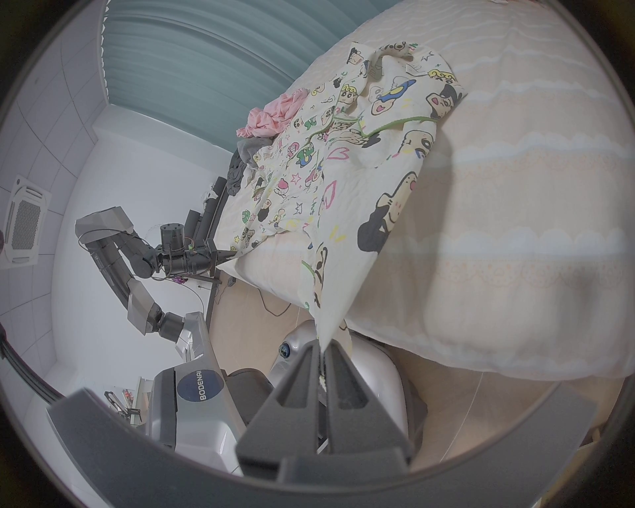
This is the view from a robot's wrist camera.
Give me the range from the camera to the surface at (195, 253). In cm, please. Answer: approximately 35.2 cm
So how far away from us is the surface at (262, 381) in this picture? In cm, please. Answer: approximately 30.9 cm
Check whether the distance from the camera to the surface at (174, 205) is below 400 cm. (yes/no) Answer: yes
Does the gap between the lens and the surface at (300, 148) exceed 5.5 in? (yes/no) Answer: yes
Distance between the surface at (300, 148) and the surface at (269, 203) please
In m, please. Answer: approximately 0.137 m
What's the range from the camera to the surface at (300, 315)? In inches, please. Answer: approximately 34.6 in
